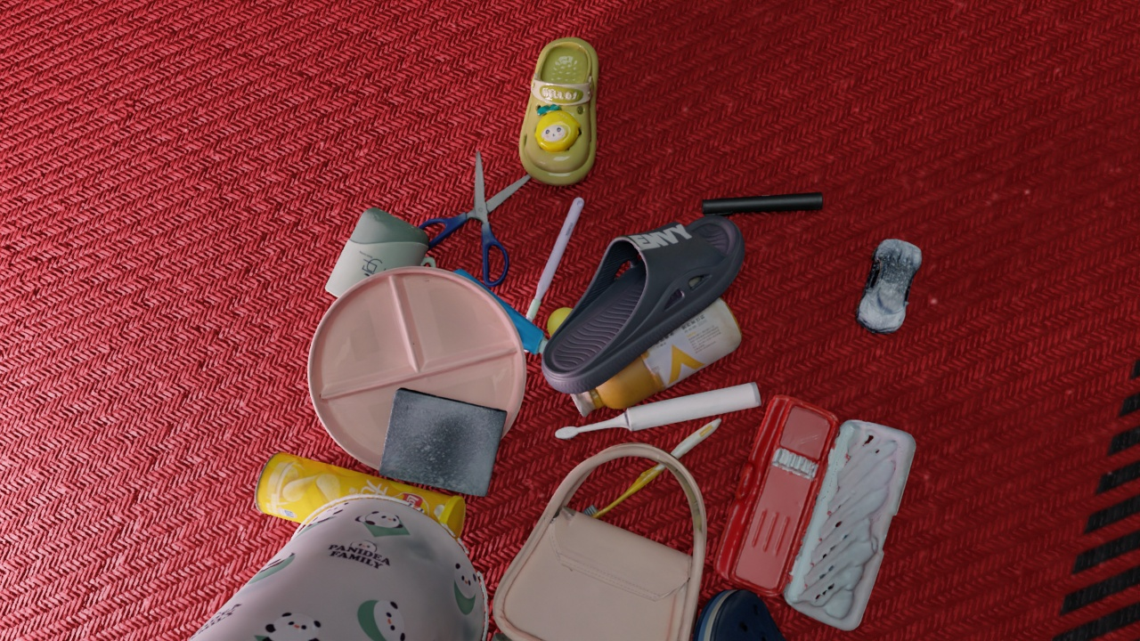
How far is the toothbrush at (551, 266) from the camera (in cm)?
92.7
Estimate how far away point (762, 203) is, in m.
0.90
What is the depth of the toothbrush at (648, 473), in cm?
86.8
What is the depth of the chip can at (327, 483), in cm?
87.2
